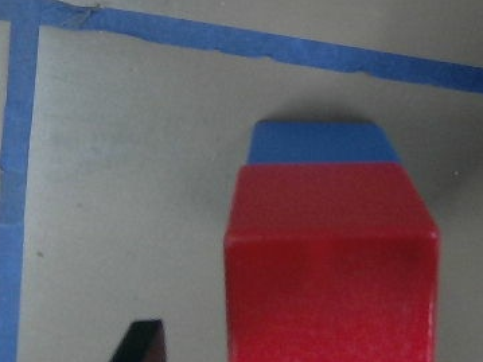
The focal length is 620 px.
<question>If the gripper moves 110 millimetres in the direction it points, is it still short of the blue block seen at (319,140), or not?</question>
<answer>no</answer>
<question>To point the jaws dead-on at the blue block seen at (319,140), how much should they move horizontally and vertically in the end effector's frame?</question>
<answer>7 millimetres left / 42 millimetres up</answer>
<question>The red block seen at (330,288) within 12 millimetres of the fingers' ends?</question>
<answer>no</answer>
